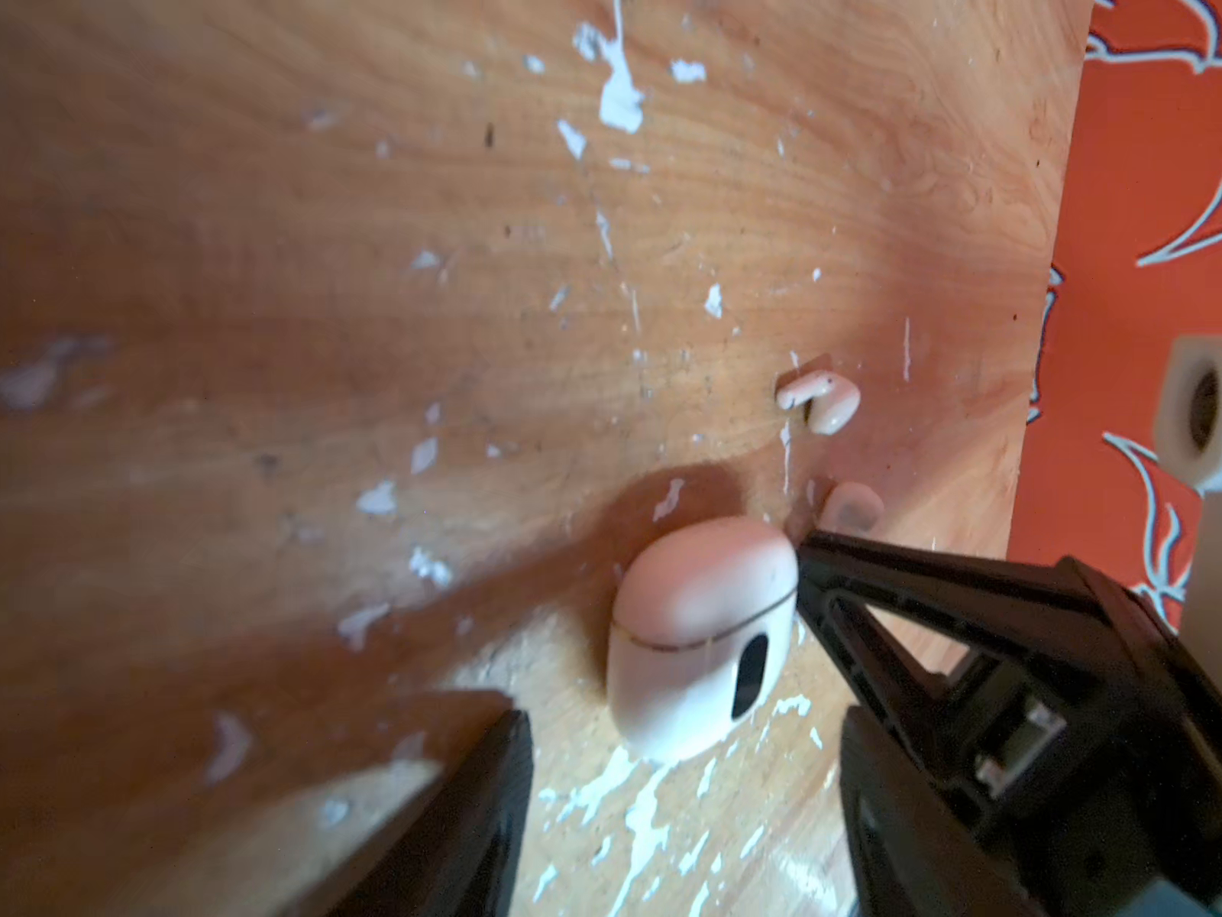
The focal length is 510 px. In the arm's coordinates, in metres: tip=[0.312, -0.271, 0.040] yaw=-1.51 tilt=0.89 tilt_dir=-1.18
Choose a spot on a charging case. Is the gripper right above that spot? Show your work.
Charging case: pixel (705, 597)
Going straight down, the gripper lands at: (652, 718)
Error right in the image ≈ 0.011 m
Error up in the image ≈ 0.020 m
Image right, in the arm's axes = (cos(yaw), sin(yaw)) = (cos(-1.51), sin(-1.51)) = (0.061, -0.998)
Image up, in the arm's axes = (-sin(yaw), cos(yaw)) = (0.998, 0.061)
Move = error right × image right + error up × image up = 0.011 × (0.061, -0.998) + 0.020 × (0.998, 0.061) = (0.021, -0.010) m
Goal = tip + move = (0.312, -0.271) + (0.021, -0.010) = (0.333, -0.281) m
Distance to move = √(0.021² + (-0.010)²) = 0.023 m
Lined up (within 0.02 m)? 0.023 ≥ 0.02, so no
